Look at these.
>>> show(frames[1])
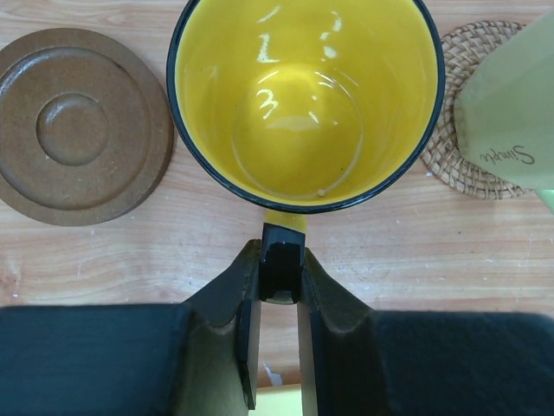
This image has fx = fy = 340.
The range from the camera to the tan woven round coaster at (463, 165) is 202 millimetres.
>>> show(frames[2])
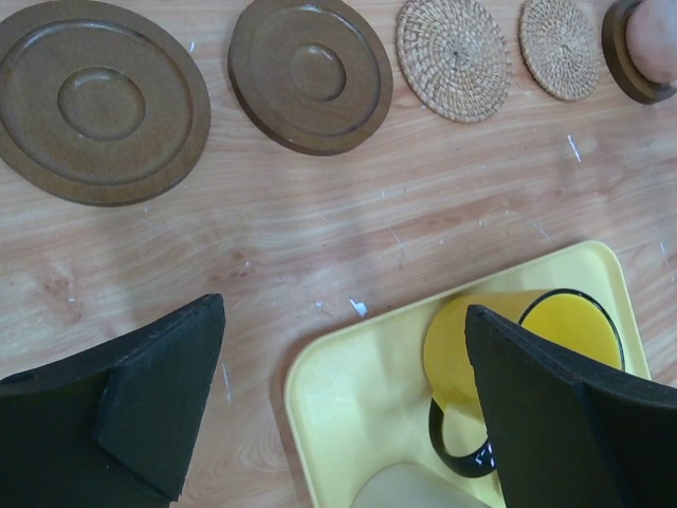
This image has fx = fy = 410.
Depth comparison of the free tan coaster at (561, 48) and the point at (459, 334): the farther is the free tan coaster at (561, 48).
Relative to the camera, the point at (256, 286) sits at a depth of 248 millimetres.
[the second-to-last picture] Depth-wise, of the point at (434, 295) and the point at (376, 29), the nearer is the point at (376, 29).
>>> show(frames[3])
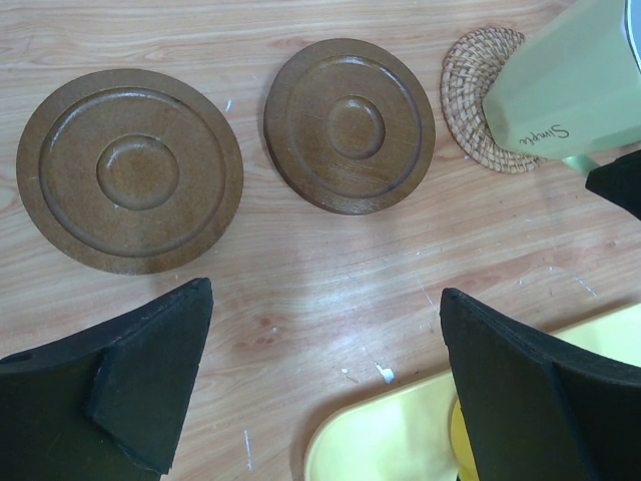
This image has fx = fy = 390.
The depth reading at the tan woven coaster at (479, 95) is 273 millimetres.
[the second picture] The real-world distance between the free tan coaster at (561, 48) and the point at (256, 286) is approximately 339 millimetres.
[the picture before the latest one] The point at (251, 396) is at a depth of 240 millimetres.
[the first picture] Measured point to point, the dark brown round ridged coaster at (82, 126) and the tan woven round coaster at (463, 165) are 224 millimetres apart.
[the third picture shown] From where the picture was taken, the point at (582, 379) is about 67 millimetres away.
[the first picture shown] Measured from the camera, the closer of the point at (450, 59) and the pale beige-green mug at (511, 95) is the pale beige-green mug at (511, 95).
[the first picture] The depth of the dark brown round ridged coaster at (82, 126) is 191 millimetres.
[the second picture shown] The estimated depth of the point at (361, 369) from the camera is 266 millimetres.
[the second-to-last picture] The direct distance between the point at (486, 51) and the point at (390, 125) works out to 113 millimetres.
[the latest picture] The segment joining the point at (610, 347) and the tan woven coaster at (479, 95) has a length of 216 millimetres.
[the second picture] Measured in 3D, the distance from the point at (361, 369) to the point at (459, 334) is 66 millimetres.
